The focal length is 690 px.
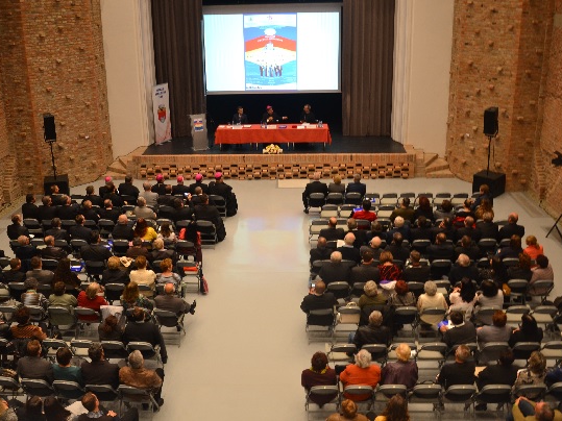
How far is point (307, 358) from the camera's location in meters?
10.1

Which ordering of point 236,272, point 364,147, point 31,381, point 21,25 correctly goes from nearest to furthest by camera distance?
1. point 31,381
2. point 236,272
3. point 21,25
4. point 364,147

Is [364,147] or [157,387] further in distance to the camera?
[364,147]

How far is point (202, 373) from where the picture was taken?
978cm

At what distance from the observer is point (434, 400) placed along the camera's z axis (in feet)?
28.3

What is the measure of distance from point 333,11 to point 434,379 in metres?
13.6

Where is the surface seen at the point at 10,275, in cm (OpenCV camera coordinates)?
(-438, 106, 1116)

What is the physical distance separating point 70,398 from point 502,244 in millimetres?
7747

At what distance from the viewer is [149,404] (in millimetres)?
8918

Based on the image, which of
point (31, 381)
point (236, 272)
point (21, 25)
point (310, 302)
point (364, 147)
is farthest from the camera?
point (364, 147)

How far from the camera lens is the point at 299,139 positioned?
64.1 feet

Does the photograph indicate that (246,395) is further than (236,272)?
No

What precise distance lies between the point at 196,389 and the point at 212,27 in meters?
13.8

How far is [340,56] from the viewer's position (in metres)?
20.8

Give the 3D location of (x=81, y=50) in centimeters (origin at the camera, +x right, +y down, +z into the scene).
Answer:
(-524, -421, 1812)

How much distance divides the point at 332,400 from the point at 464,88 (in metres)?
11.9

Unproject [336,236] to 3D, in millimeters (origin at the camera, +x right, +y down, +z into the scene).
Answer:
(1011, 468, 12728)

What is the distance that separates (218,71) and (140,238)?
9.77 meters

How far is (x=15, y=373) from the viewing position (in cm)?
885

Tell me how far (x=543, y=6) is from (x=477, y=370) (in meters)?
10.9

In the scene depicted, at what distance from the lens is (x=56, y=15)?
682 inches

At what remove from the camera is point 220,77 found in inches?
829

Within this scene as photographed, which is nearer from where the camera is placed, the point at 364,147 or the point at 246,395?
the point at 246,395
